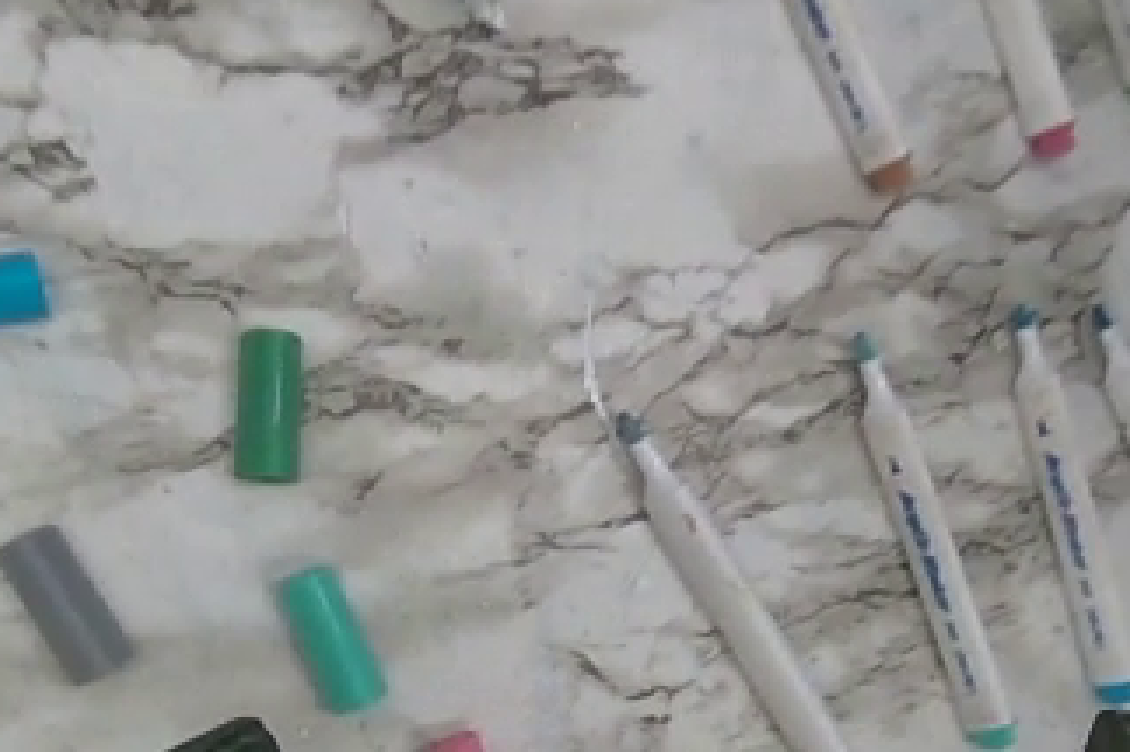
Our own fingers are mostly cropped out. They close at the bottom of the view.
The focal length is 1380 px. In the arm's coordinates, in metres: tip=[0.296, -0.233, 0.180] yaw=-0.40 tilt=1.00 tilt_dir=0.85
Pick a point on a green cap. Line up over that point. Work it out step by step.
Green cap: at (323, 624)
Spot straight below the gripper: (378, 697)
Gap right in the image ≈ -0.012 m
Gap up in the image ≈ 0.015 m
Image right, in the arm's axes = (cos(yaw), sin(yaw)) = (cos(-0.40), sin(-0.40)) = (0.921, -0.389)
Image up, in the arm's axes = (-sin(yaw), cos(yaw)) = (0.389, 0.921)
Move = gap right × image right + gap up × image up = -0.012 × (0.921, -0.389) + 0.015 × (0.389, 0.921) = (-0.005, 0.018) m
Goal = tip + move = (0.296, -0.233) + (-0.005, 0.018) = (0.291, -0.215) m
Distance to move = √((-0.005)² + 0.018²) = 0.019 m
Lined up before the move (within 0.02 m)? 0.019 < 0.02, so yes
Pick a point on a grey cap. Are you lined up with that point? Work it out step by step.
Grey cap: at (75, 617)
Spot straight below the gripper: (378, 697)
Gap right in the image ≈ -0.058 m
Gap up in the image ≈ 0.016 m
Image right, in the arm's axes = (cos(yaw), sin(yaw)) = (cos(-0.40), sin(-0.40)) = (0.921, -0.389)
Image up, in the arm's axes = (-sin(yaw), cos(yaw)) = (0.389, 0.921)
Move = gap right × image right + gap up × image up = -0.058 × (0.921, -0.389) + 0.016 × (0.389, 0.921) = (-0.047, 0.037) m
Goal = tip + move = (0.296, -0.233) + (-0.047, 0.037) = (0.249, -0.196) m
Distance to move = √((-0.047)² + 0.037²) = 0.060 m
Lined up (within 0.02 m)? 0.060 ≥ 0.02, so no
